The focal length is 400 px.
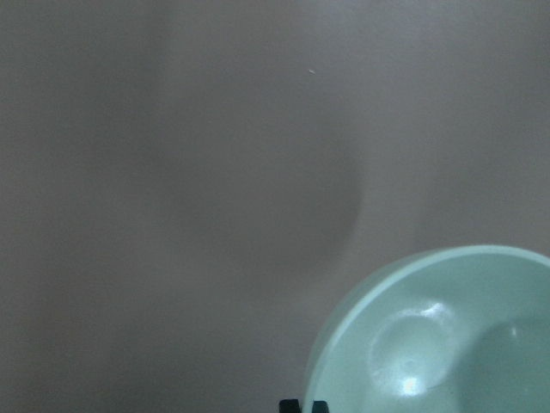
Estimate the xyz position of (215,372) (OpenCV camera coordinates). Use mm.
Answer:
(-41, 111, 270)

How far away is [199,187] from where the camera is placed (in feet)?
0.845

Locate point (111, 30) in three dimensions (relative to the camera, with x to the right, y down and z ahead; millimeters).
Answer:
(-98, -107, 239)

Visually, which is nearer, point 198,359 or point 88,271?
point 88,271

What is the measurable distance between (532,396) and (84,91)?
0.960ft

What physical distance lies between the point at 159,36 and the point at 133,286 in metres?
0.156

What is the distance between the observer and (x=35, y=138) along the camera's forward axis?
235 mm

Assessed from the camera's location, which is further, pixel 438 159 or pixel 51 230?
pixel 438 159

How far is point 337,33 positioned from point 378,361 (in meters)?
0.206

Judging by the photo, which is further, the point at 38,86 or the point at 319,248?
the point at 319,248

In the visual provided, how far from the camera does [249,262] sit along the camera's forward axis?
0.269m

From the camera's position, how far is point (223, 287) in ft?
0.873

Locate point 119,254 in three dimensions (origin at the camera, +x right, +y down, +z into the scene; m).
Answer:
(-0.097, 0.028, 0.249)

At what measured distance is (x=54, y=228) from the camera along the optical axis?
0.785 ft

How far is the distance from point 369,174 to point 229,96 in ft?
0.362

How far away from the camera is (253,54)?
0.258 m

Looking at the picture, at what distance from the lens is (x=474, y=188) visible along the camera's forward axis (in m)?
0.301

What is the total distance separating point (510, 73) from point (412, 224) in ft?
0.446

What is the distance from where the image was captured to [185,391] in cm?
26.6

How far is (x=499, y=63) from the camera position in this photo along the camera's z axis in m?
0.296

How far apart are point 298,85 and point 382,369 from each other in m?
0.180
